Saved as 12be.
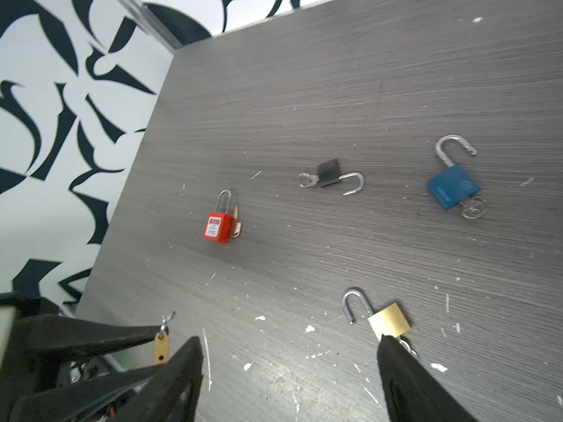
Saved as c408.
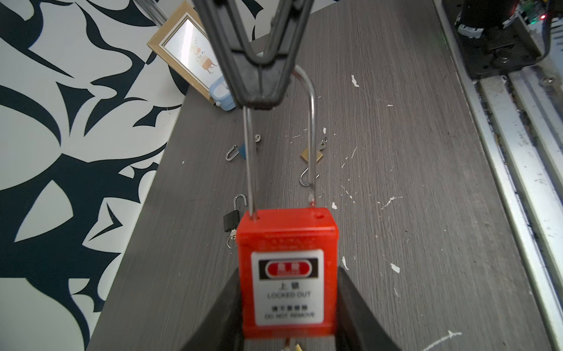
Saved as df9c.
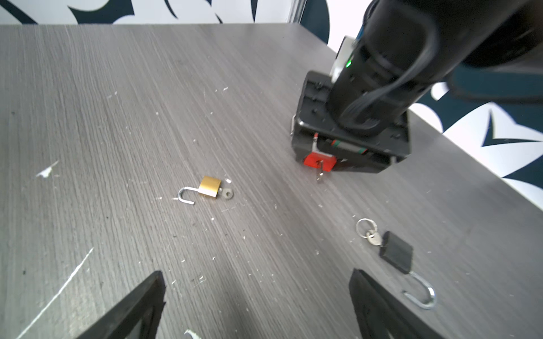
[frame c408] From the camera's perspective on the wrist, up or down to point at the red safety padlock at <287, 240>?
Up.
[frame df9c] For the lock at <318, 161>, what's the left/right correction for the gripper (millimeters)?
Right: 81 mm.
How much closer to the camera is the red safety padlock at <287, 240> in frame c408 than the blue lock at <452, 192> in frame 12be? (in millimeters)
177 mm.
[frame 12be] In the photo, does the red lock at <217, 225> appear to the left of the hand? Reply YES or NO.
YES.
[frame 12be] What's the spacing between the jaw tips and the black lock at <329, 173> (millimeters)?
263 mm.
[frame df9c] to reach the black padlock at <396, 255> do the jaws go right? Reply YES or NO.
YES.
